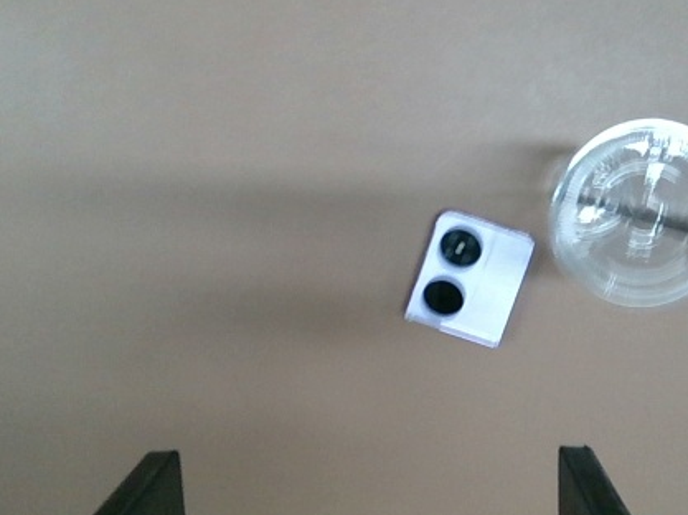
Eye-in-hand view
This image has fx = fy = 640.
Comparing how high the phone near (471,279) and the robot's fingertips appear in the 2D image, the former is higher.
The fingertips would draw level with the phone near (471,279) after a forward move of 31 centimetres.
